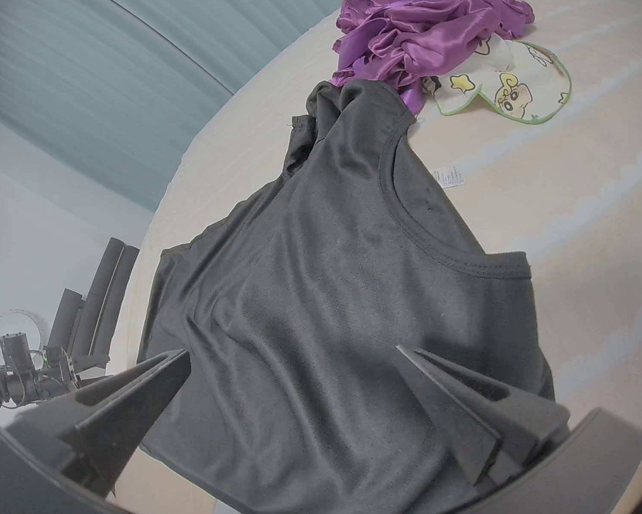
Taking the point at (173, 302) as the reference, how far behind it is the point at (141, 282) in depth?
20.3cm
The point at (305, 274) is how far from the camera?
19.0cm
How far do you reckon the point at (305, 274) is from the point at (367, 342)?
7.7cm
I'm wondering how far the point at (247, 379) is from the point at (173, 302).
23.2cm
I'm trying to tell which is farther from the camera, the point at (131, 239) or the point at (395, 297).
the point at (131, 239)
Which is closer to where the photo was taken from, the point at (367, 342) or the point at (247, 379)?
the point at (367, 342)
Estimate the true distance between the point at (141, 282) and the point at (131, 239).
183.9cm
